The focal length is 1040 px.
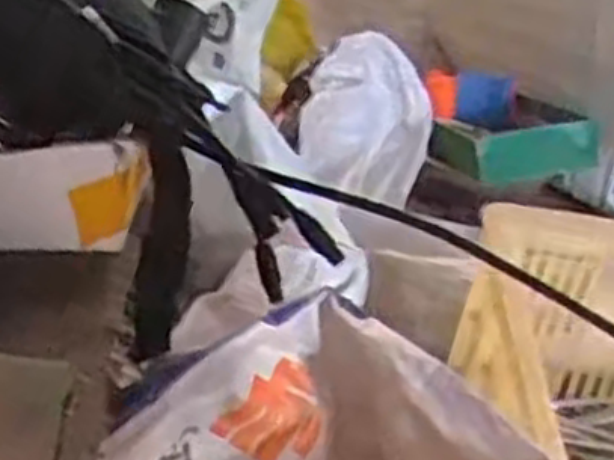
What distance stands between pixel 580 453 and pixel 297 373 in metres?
0.358

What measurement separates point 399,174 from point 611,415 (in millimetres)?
377

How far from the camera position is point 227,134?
0.860 metres

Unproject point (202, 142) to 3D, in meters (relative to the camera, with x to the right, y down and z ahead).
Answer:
(-0.052, -0.043, 0.513)

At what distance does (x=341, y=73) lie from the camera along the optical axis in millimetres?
1155

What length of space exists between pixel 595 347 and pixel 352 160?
1.045 ft

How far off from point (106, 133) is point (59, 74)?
0.038m

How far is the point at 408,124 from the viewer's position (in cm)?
121.4

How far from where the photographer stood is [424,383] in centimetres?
64.8

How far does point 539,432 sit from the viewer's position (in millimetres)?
632

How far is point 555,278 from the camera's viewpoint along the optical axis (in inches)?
34.71

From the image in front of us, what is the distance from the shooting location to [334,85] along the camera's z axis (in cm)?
114.0

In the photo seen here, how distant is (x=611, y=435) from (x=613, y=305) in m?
0.120

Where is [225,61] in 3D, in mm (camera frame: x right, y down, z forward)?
(-74, -151, 929)

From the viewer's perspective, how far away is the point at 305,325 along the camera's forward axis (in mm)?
661

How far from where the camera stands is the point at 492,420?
0.633 m

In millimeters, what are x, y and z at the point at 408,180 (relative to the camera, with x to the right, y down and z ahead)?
(113, -58, 1234)
